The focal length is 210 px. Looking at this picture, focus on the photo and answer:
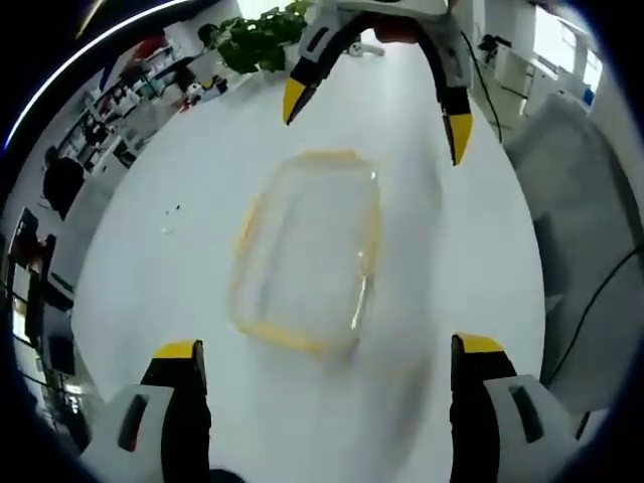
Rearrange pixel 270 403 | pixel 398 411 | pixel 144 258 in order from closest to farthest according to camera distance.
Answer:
1. pixel 398 411
2. pixel 270 403
3. pixel 144 258

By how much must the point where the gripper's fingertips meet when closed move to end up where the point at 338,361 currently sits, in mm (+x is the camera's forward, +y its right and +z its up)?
(58, 13, -64)

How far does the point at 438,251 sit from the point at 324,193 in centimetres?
15.7

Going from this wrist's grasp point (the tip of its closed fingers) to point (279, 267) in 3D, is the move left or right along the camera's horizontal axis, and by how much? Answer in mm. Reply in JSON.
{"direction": "left", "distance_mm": 52}

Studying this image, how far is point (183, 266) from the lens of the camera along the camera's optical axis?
0.26 m

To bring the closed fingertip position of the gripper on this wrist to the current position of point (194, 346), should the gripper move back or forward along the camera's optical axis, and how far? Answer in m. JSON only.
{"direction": "back", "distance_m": 0.043}

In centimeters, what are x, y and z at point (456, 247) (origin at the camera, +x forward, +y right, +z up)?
(21.0, 14.5, -0.5)

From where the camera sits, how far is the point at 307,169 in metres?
0.30

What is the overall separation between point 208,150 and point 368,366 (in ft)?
1.63

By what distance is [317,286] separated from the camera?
22.0 cm

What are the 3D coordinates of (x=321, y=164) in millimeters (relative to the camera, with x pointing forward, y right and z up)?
(300, -9, 114)

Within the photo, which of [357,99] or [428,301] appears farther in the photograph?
[357,99]

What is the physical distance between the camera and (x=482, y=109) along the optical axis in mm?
1557

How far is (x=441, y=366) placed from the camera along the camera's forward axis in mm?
160

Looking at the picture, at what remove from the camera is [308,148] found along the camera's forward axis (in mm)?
322

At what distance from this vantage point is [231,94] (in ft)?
1.87

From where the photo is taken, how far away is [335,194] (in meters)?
0.27

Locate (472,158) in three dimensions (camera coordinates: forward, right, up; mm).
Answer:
(262, 229, 133)

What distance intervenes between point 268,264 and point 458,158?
228 mm

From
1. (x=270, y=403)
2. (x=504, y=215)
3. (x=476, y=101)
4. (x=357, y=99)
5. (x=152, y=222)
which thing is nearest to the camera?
(x=270, y=403)

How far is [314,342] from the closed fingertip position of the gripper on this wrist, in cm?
8.5

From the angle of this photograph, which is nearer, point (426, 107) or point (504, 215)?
point (504, 215)

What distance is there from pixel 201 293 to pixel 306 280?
0.14 metres

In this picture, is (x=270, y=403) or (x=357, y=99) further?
(x=357, y=99)

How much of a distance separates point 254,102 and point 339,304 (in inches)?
22.26

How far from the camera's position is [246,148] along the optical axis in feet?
1.18

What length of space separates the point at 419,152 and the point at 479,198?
11.4 cm
